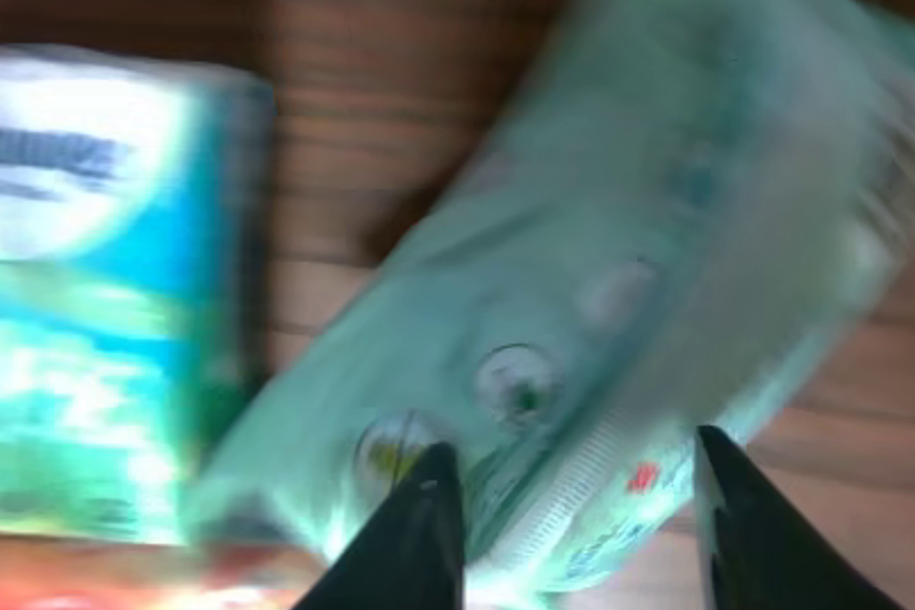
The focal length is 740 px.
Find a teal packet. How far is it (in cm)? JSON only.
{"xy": [51, 165], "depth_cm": 10.3}
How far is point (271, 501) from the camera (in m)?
0.113
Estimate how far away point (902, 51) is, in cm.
11.9
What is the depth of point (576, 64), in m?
0.125
